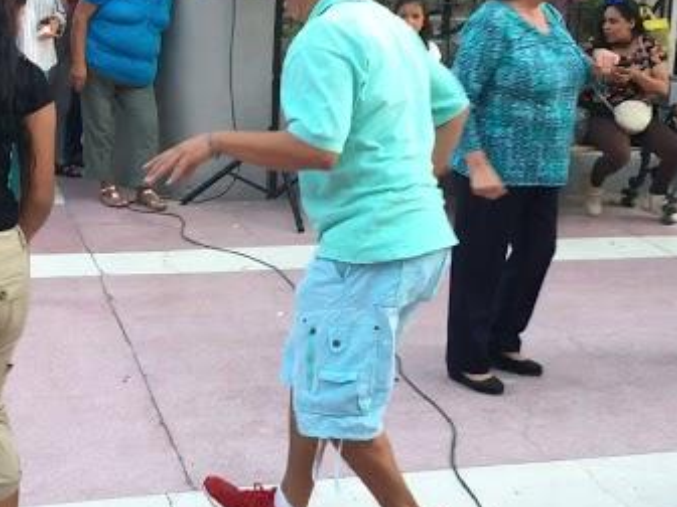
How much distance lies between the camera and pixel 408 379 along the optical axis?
15.7 ft

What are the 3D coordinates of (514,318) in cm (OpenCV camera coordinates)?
(72, 27, 488)

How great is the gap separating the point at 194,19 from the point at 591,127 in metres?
2.60

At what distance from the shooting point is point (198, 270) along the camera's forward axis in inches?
240

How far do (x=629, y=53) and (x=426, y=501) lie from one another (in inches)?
176

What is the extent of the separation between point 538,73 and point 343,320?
1.83 meters

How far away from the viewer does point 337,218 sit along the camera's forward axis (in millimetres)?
2973

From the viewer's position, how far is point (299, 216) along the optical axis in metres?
7.07

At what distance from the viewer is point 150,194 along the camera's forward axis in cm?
737

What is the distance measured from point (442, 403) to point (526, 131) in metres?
1.08

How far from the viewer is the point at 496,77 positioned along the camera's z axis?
4.46 metres

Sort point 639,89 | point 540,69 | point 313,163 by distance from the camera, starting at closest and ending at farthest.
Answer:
point 313,163 < point 540,69 < point 639,89

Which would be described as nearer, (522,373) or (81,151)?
(522,373)

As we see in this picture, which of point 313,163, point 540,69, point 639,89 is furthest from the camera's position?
point 639,89

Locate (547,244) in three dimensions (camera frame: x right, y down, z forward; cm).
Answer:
(83, -4, 479)

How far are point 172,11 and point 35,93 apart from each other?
194 inches

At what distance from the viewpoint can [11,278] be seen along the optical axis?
9.55 feet

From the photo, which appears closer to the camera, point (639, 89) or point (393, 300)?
point (393, 300)

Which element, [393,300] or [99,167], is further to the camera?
[99,167]

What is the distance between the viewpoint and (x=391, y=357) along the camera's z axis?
3.04m

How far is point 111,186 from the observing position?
7.46 m

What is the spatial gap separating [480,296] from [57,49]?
4.64 metres

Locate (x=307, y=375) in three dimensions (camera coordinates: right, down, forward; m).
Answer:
(-0.08, 0.31, 3.03)
